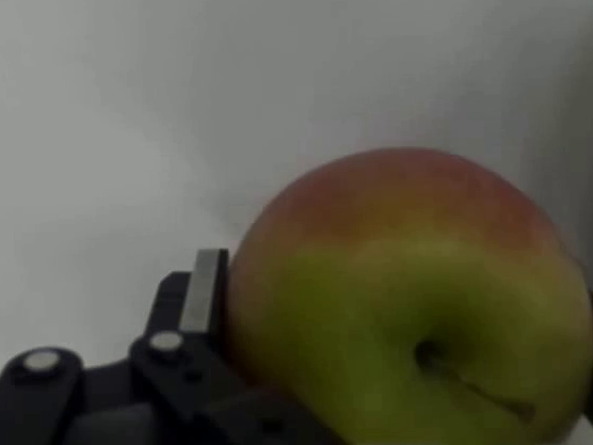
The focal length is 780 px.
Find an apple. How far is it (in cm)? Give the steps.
Location: (409, 302)
Endpoints: (228, 286), (590, 311)
Apparent size = sqrt((590 - 228)^2 + (311 - 286)^2) = 363 px
Physical size ≈ 6.2 cm
Distance = focal length * physical size / apparent size = 780 * 6.2 / 363 = 13.3 cm
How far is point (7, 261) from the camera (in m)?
0.20
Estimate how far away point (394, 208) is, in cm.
13.1
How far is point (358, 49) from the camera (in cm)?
19.1
